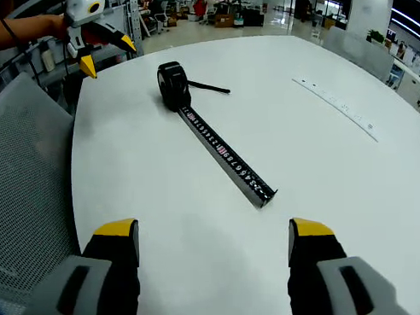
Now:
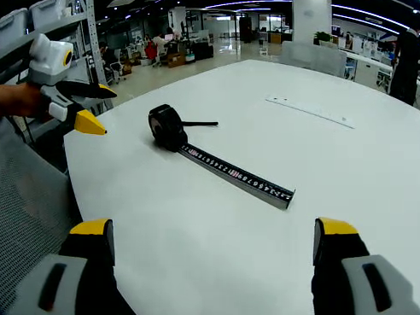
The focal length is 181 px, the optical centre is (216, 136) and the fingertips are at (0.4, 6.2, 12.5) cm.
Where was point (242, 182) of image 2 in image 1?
[225, 162]
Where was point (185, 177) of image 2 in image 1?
[175, 142]
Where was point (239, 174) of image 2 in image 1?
[226, 152]
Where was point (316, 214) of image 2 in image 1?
[293, 215]
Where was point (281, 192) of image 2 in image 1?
[262, 187]
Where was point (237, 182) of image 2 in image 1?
[221, 160]
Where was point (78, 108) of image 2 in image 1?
[84, 53]
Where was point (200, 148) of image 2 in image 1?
[199, 113]
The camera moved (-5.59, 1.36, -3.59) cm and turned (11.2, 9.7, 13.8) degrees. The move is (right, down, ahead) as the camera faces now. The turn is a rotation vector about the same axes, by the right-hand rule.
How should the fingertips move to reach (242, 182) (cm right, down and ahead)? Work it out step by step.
Match in image 1: (225, 162)
Lens distortion: small
With the camera's turn undone = (225, 162) rotated by (-11.2, -9.7, -13.8) degrees = (205, 200)
Parallax in x = 205 - 242 = -37 px
Pixels from centre = 205 - 216 = -11 px
Depth = (focal length * move right - pixels from centre * move ahead) / parallax = (181 * (-5.59) - (-11) * (-3.59)) / (-37) = (-1011.79 - 39.49) / (-37) = -1051.28 / (-37) = 28.4 cm
Right of the camera ≈ 4.1 cm
Down from the camera ≈ 7.5 cm
From the fingertips = (right, down, depth) - fingertips = (4.1, 7.5, 28.4) - (0.4, 6.2, 12.5) = (3.7, 1.3, 15.9) cm
Would the fingertips close on that exact spot? no
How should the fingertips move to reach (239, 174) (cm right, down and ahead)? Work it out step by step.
Match in image 1: (226, 152)
Lens distortion: small
With the camera's turn undone = (226, 152) rotated by (-11.2, -9.7, -13.8) degrees = (203, 189)
Parallax in x = 203 - 239 = -36 px
Pixels from centre = 203 - 216 = -13 px
Depth = (focal length * move right - pixels from centre * move ahead) / parallax = (181 * (-5.59) - (-13) * (-3.59)) / (-36) = (-1011.79 - 46.67) / (-36) = -1058.46 / (-36) = 29.4 cm
Right of the camera ≈ 3.8 cm
Down from the camera ≈ 6.4 cm
From the fingertips = (right, down, depth) - fingertips = (3.8, 6.4, 29.4) - (0.4, 6.2, 12.5) = (3.4, 0.2, 16.9) cm
Would the fingertips close on that exact spot? no
